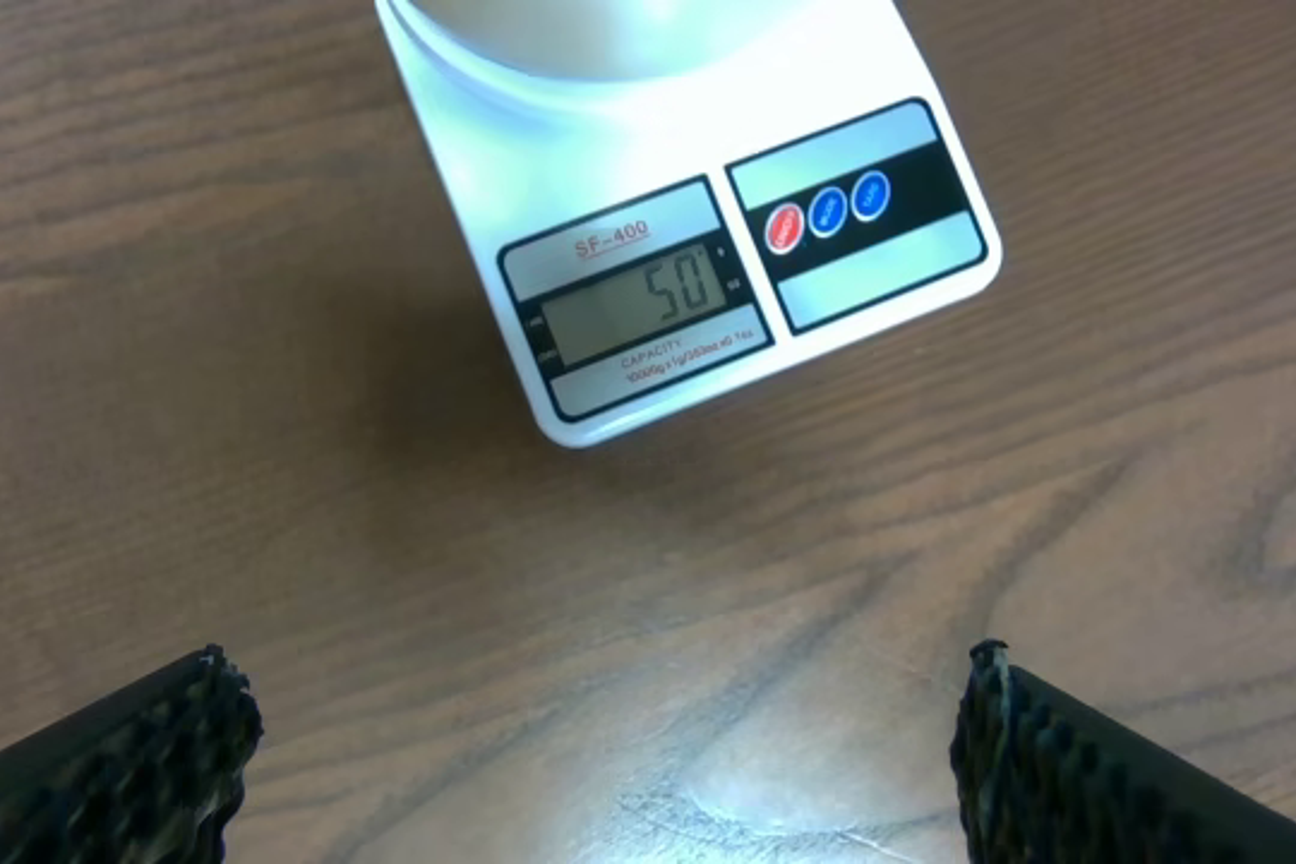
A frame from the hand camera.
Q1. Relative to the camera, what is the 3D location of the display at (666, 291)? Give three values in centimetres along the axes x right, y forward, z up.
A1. (1.7, 22.8, 4.1)

